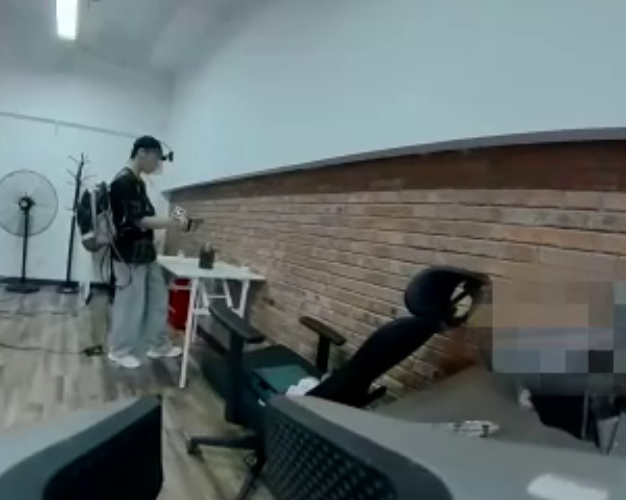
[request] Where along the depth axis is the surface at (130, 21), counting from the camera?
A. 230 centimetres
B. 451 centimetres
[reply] A
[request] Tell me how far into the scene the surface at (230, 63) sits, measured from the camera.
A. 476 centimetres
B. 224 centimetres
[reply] B
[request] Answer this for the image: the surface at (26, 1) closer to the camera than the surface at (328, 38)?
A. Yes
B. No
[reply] B
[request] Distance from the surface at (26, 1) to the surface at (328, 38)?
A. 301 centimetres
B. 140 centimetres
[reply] A
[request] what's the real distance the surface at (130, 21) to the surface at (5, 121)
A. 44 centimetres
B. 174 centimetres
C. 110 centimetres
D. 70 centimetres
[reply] B
